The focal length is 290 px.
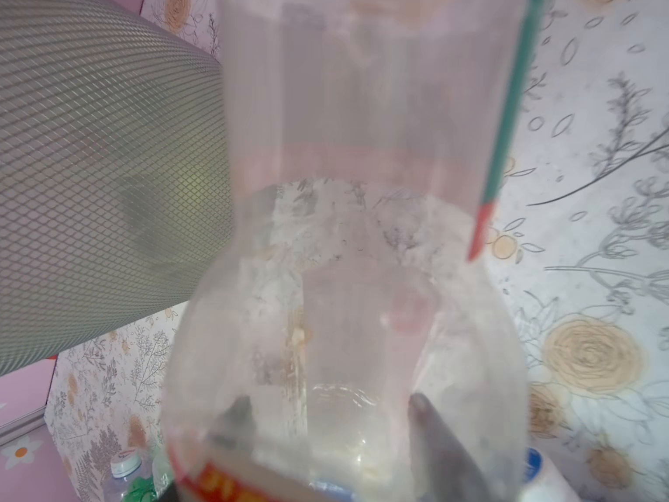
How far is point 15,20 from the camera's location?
0.113 m

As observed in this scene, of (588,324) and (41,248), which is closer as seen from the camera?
(41,248)

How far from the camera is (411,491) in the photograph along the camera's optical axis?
149 mm

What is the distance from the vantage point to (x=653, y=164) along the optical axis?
5.27 inches

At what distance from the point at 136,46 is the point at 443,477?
222 mm

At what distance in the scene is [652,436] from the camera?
14.8cm

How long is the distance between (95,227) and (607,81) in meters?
0.256

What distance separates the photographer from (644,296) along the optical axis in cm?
14.2

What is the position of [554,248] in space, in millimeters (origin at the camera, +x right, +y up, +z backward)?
(116, 1, -156)

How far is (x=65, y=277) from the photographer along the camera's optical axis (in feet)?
0.468

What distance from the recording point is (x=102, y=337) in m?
0.449

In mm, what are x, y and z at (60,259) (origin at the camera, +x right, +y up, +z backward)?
(-130, -4, -137)

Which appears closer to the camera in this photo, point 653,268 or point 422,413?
point 422,413

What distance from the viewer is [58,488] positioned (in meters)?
0.633

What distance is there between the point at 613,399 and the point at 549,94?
0.149m

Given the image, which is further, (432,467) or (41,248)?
(41,248)

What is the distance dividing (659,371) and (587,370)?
0.026m

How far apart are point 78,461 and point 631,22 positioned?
922 millimetres

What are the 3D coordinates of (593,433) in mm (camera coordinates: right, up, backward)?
(137, -90, -159)

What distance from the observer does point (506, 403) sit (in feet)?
0.553

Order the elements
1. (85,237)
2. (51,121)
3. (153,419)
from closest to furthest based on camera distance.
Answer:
(51,121)
(85,237)
(153,419)

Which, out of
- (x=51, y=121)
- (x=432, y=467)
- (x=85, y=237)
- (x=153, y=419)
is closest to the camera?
(x=432, y=467)

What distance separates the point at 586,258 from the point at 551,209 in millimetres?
28
